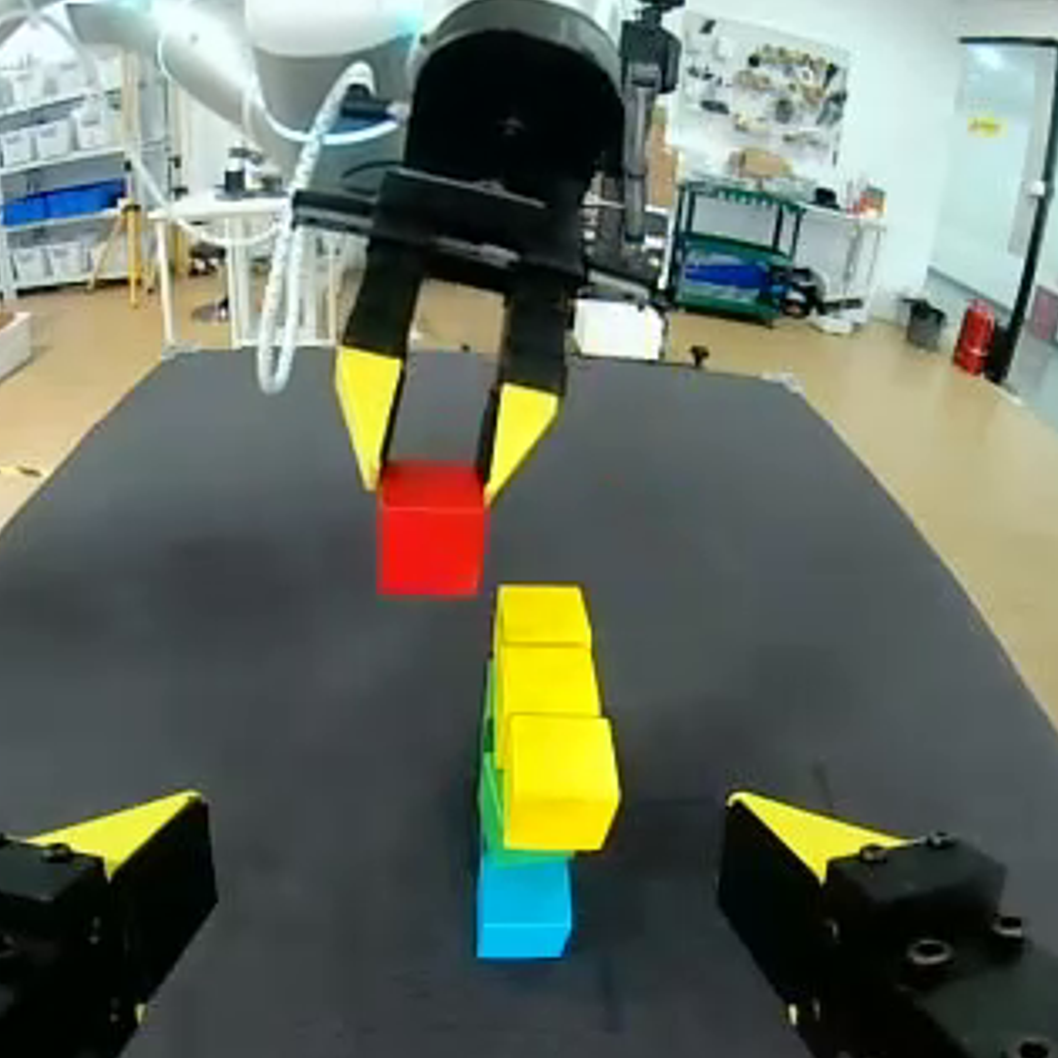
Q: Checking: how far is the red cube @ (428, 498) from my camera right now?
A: 20.4 cm
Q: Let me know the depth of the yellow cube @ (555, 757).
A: 19.7 cm
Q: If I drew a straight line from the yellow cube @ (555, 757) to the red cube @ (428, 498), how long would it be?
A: 8.3 cm
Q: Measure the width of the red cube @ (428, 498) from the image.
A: 3.0 cm
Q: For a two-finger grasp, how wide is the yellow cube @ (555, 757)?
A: 3.1 cm
